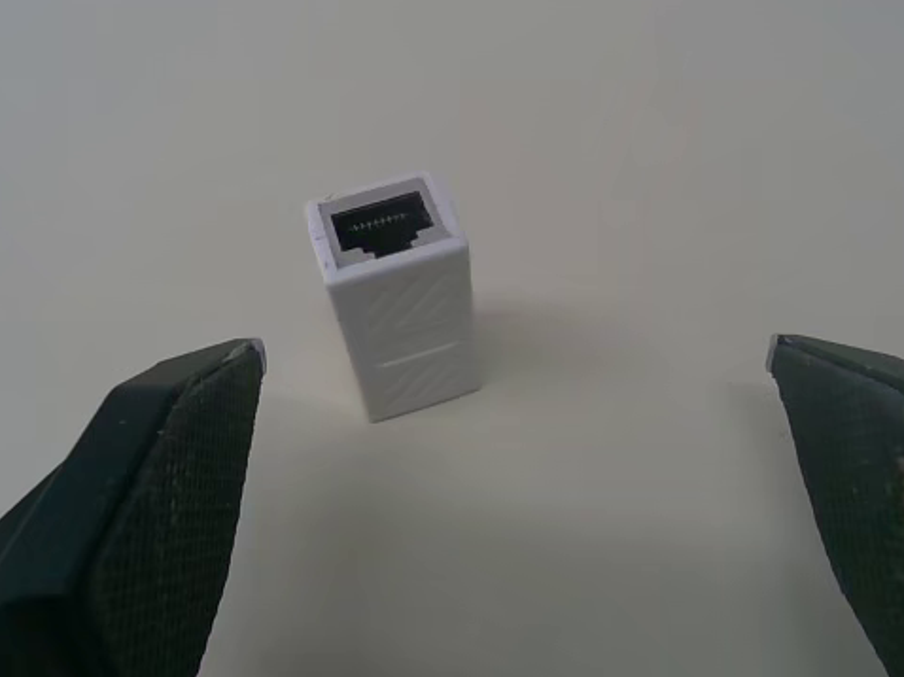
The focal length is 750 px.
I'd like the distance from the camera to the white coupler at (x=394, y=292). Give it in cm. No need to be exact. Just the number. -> 10
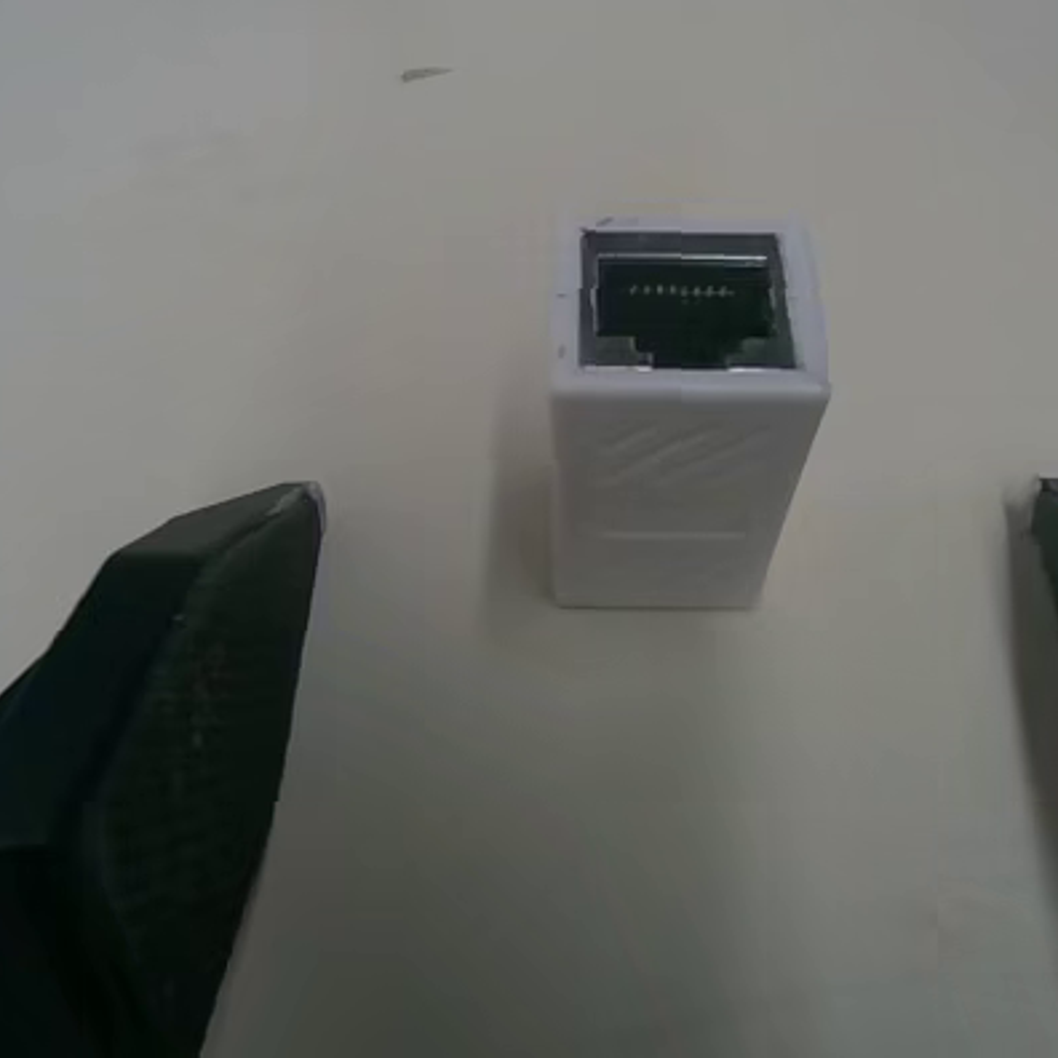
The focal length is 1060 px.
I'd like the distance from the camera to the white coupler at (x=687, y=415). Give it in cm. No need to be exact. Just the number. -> 8
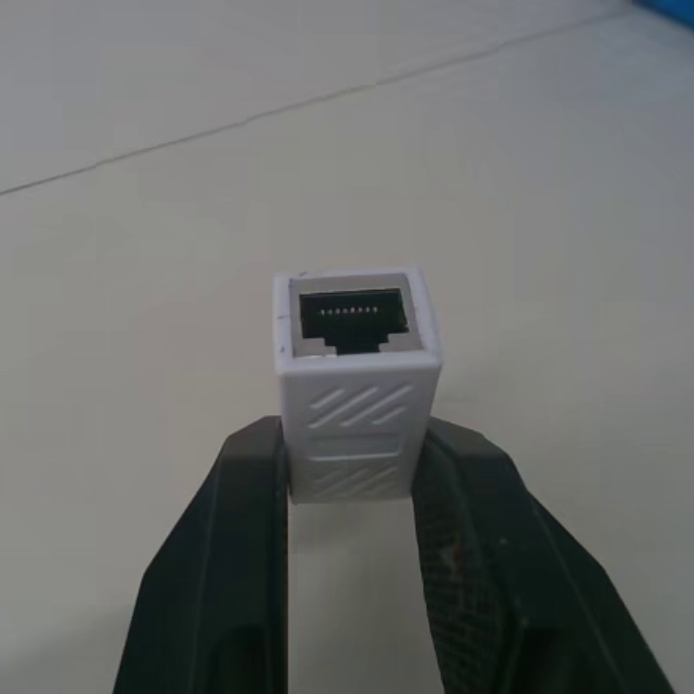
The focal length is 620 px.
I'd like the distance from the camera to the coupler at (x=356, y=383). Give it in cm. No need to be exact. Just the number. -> 8
